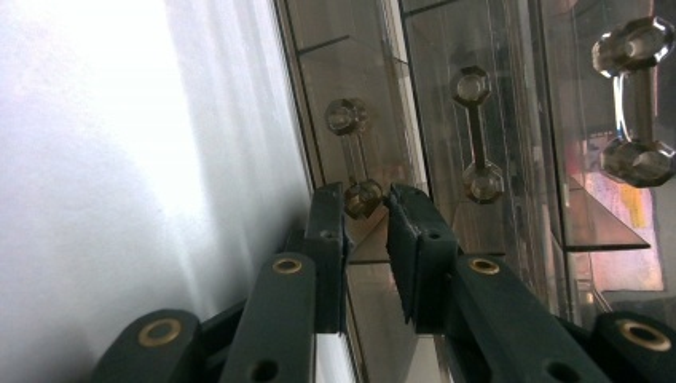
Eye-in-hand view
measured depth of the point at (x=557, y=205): 9.0 centimeters.
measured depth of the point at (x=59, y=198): 4.9 centimeters.
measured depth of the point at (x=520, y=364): 4.5 centimeters.
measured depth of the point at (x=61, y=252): 4.8 centimeters.
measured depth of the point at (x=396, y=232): 8.6 centimeters.
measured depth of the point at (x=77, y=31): 5.4 centimeters.
